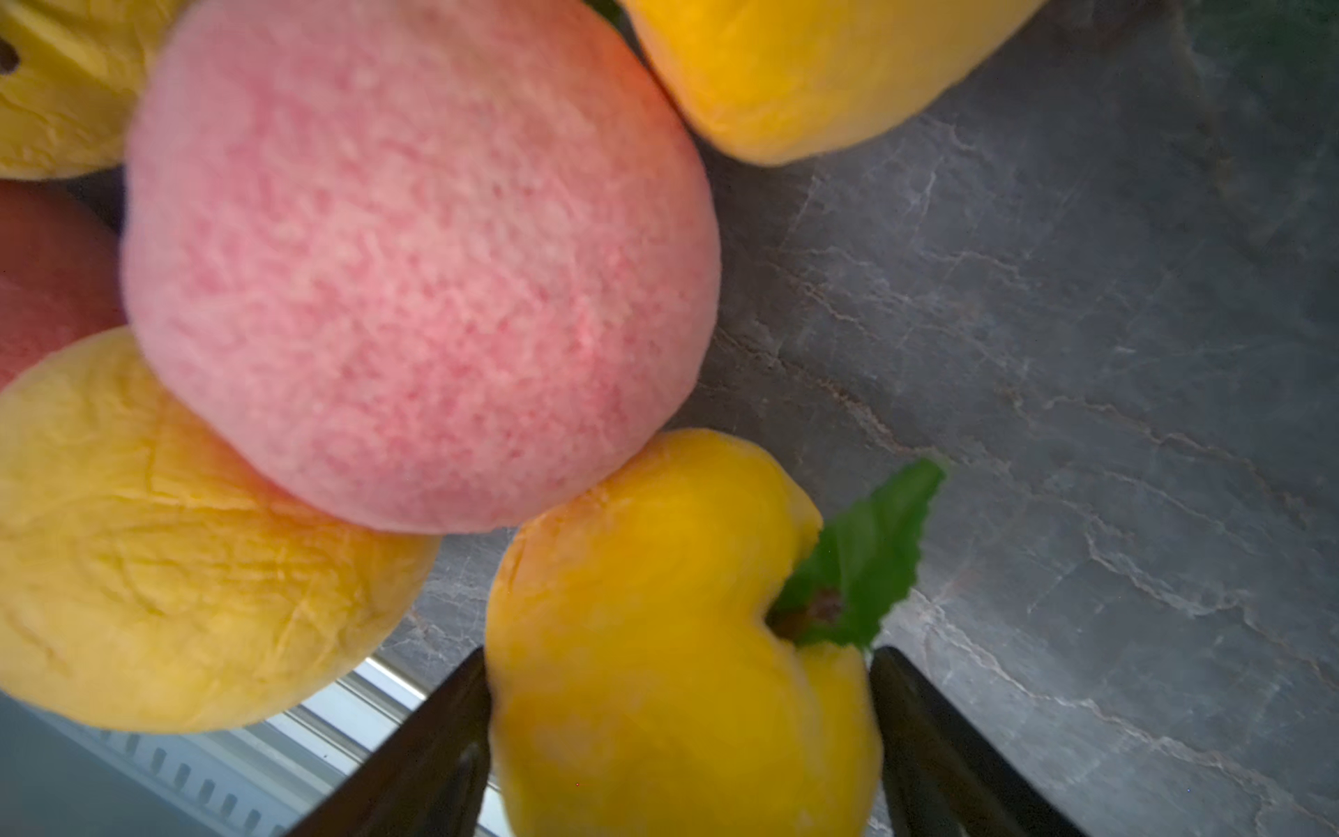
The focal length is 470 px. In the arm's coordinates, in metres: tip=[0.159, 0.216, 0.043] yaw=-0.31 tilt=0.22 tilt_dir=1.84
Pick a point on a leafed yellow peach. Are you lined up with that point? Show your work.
Leafed yellow peach: pixel (637, 579)
Going straight down, the gripper lands at: (680, 677)
Error right in the image ≈ -0.005 m
Error up in the image ≈ 0.029 m
Image right, in the arm's axes = (cos(yaw), sin(yaw)) = (cos(-0.31), sin(-0.31)) = (0.952, -0.305)
Image up, in the arm's axes = (-sin(yaw), cos(yaw)) = (0.305, 0.952)
Move = error right · image right + error up · image up = -0.005 · (0.952, -0.305) + 0.029 · (0.305, 0.952) = (0.004, 0.029) m
Target = tip + move = (0.159, 0.216) + (0.004, 0.029) = (0.163, 0.245) m
Length of the move = √(0.004² + 0.029²) = 0.029 m
Lined up (within 0.02 m)? 0.029 ≥ 0.02, so no
